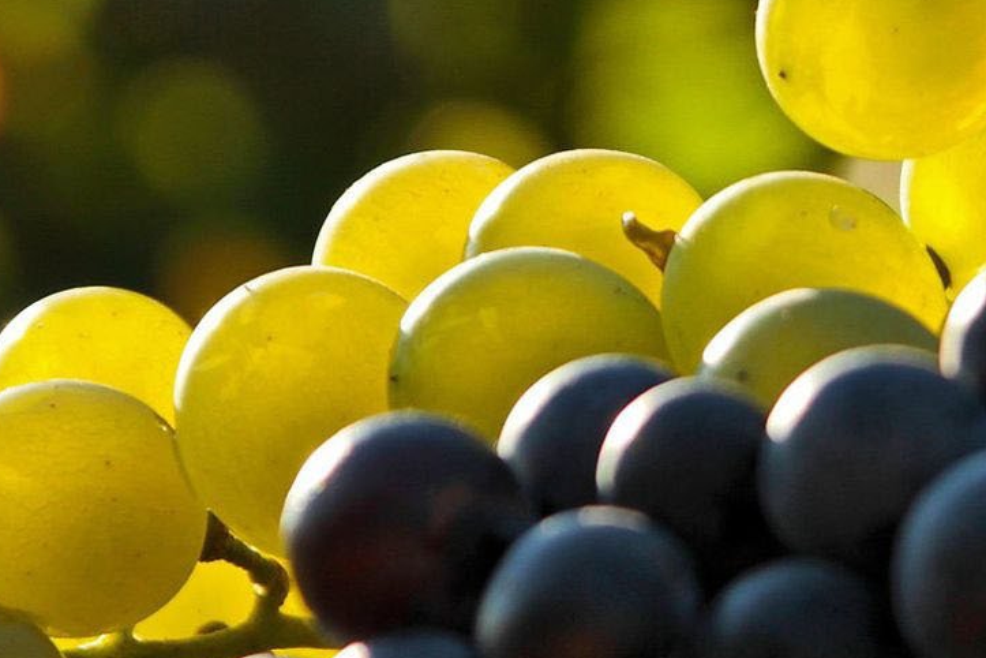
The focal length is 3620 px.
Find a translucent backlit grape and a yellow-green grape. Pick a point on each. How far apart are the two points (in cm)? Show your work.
Translucent backlit grape: pixel (891, 25), depth ≈ 25.1 cm
Yellow-green grape: pixel (790, 255), depth ≈ 24.0 cm
Difference across the image ≈ 1.7 cm
Depth difference = 25.1 - 24.0 = 1.1 cm
Distance = √(difference across the image² + depth difference²) = √(1.7² + 1.1²) = 2.0 cm
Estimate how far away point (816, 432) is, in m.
0.207
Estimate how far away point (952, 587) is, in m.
0.198
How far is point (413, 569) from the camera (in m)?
0.214
